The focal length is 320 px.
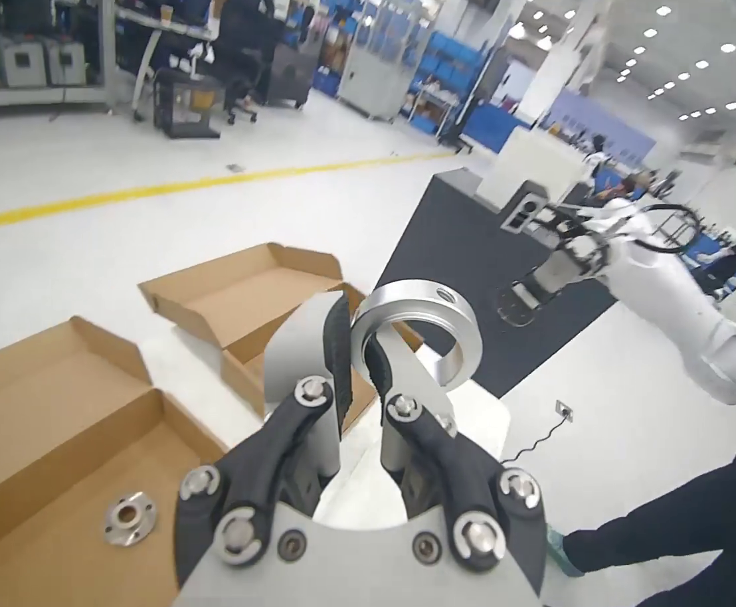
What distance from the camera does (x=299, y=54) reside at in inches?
159.54

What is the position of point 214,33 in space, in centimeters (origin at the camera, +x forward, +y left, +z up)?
(262.1, 128.6, 226.6)

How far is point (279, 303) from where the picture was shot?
606 mm

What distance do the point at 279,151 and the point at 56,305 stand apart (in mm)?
2541

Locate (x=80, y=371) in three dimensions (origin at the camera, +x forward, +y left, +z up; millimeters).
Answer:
(418, 409, -95)

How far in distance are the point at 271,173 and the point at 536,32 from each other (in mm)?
6237

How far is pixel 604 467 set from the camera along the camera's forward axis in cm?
172.9

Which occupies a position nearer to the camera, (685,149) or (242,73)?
(242,73)

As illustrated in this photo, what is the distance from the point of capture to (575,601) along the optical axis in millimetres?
1127

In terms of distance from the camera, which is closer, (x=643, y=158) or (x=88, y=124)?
(x=88, y=124)

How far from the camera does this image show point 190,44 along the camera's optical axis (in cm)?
250.3

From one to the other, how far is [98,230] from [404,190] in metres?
2.980

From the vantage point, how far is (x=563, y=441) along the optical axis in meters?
1.750

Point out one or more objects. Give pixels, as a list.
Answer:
- silver metal collar ring [418, 329]

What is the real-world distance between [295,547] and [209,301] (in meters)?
0.645

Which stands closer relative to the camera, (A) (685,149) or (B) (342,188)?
(B) (342,188)

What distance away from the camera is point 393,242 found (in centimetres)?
275.9

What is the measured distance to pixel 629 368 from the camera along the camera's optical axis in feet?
8.889
